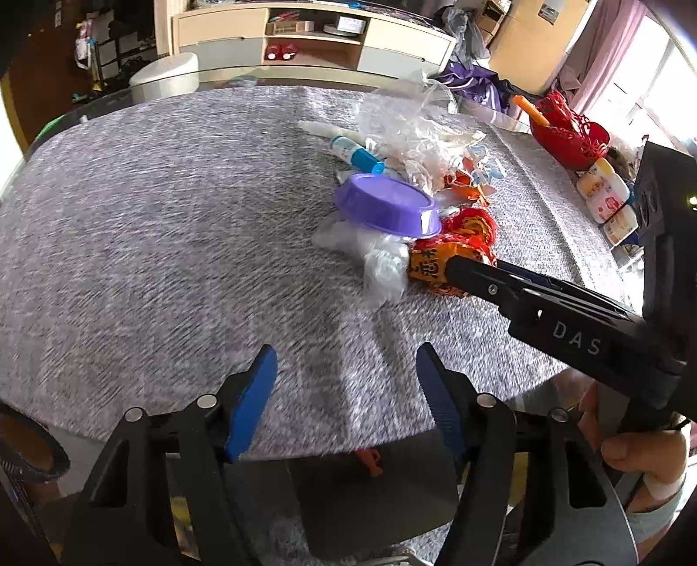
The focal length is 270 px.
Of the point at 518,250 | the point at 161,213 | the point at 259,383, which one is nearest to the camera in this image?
the point at 259,383

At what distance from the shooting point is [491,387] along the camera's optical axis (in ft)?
0.50

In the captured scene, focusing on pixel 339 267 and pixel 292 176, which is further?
pixel 292 176

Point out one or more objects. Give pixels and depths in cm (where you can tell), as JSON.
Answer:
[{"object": "red basket", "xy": [571, 135]}, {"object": "bowl", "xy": [387, 209], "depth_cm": 14.9}, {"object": "cabinet", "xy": [304, 39]}, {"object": "white bin", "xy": [165, 78]}, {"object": "wrapper", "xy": [431, 265], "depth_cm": 15.7}]

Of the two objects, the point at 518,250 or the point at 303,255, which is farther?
the point at 518,250

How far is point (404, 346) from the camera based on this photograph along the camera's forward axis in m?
0.15

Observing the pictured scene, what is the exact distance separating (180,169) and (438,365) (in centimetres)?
24.0

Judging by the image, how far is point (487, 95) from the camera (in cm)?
114.4

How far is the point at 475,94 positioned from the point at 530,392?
5.379ft

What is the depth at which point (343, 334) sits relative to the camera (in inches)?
5.91

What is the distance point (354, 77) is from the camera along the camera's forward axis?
45.85 inches

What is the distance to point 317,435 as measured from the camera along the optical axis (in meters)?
0.12

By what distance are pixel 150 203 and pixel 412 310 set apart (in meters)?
0.21

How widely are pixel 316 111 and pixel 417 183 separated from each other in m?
0.16

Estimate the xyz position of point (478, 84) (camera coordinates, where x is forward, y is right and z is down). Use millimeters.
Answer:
(1163, 777, -1183)

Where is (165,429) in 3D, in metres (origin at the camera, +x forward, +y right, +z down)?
(0.060, -0.059, 0.048)

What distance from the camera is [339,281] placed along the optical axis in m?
0.17

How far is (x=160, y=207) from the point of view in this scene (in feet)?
0.54
